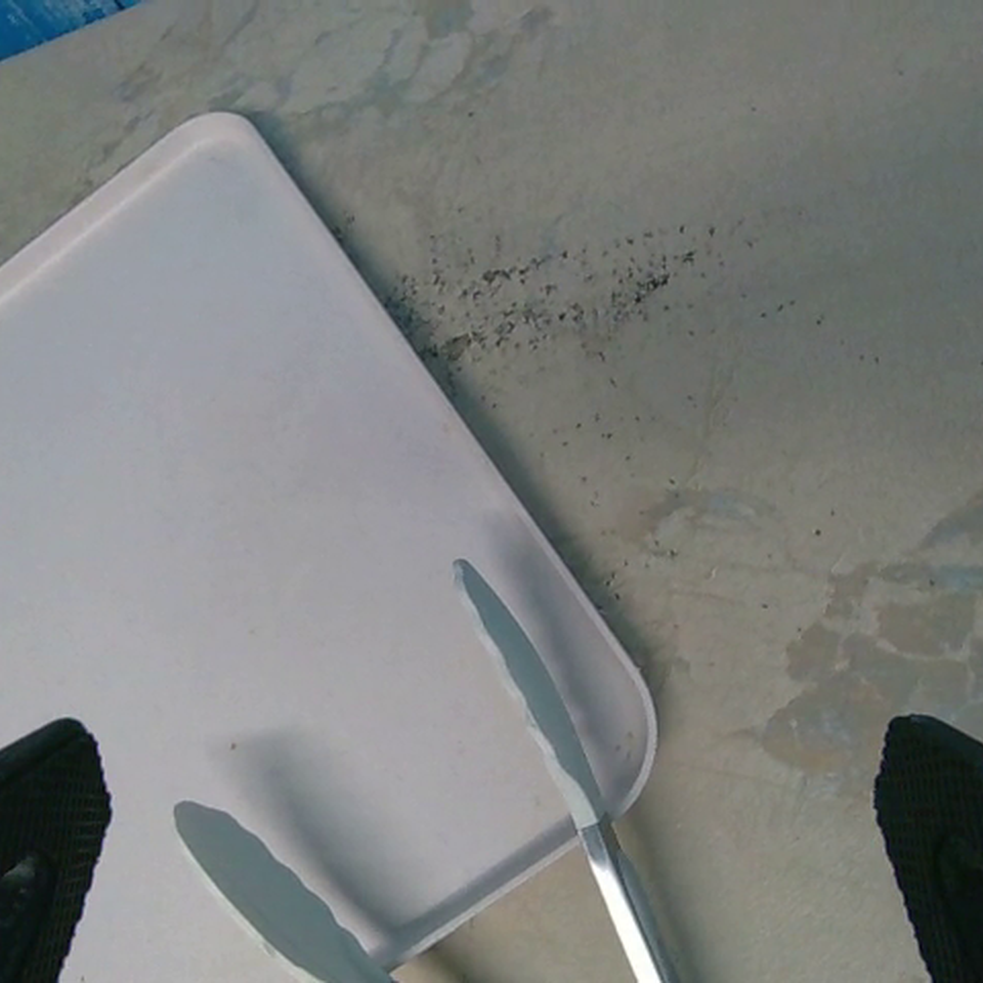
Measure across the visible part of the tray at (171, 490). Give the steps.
Actual size ≈ 23.5 cm
Edges: (10, 741), (462, 426)
Size in pixels = √((462 − 10)² + (741 − 426)²) = 551 px
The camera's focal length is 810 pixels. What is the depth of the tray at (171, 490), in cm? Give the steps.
Distance from the camera = focal length × actual size ÷ size in pixels = 810 × 23.5 ÷ 551 = 34.5 cm
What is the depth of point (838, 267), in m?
0.300
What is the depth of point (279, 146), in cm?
40.1
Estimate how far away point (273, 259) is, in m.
0.376
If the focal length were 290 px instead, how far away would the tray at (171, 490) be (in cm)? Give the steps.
Distance from the camera = focal length × actual size ÷ size in pixels = 290 × 23.5 ÷ 551 = 12.4 cm
